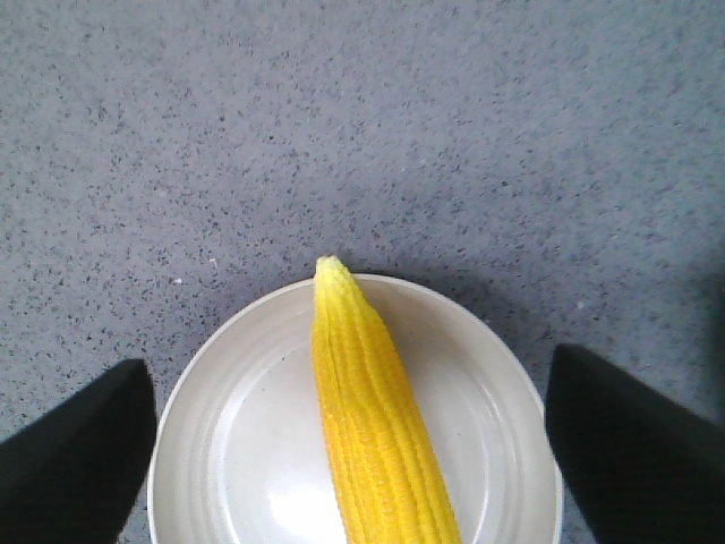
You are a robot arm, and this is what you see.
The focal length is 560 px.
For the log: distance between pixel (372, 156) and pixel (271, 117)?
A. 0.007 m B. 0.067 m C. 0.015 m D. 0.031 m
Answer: B. 0.067 m
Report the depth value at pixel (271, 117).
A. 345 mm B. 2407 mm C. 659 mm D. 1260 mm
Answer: A. 345 mm
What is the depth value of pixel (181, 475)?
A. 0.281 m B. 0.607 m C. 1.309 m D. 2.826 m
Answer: A. 0.281 m
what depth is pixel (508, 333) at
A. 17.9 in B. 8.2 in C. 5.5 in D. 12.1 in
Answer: D. 12.1 in
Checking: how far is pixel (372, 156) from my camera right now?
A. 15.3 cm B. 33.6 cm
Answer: B. 33.6 cm
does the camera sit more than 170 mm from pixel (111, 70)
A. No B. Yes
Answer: B. Yes
